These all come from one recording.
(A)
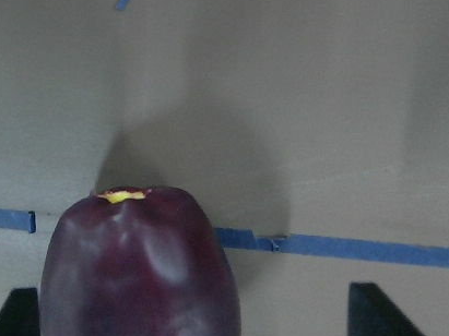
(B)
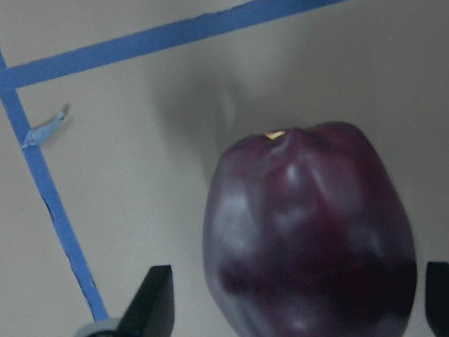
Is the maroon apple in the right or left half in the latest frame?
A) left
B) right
B)
